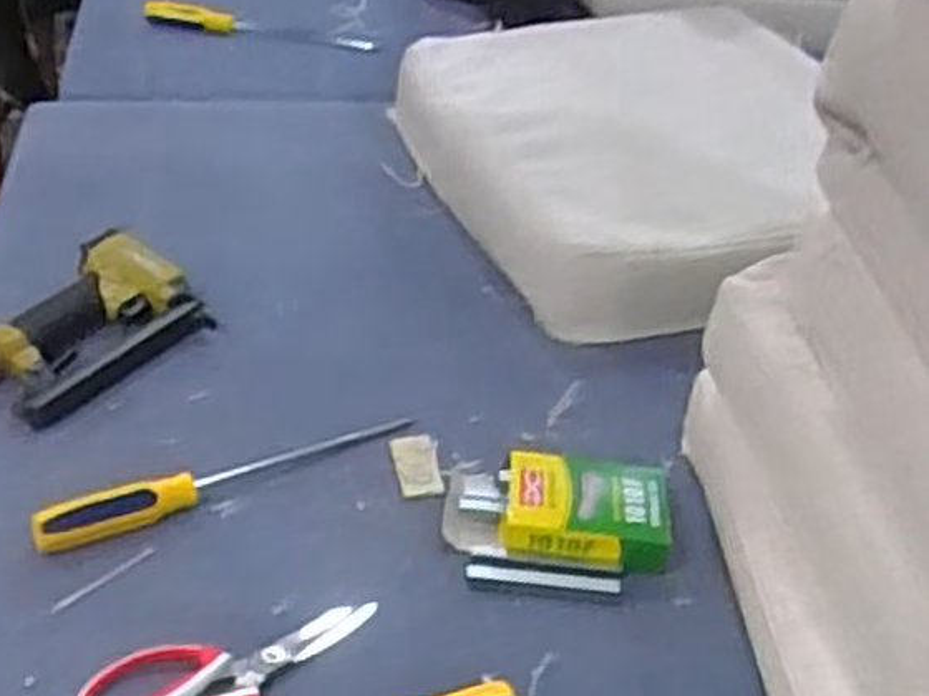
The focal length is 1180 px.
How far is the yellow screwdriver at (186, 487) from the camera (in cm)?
84.7
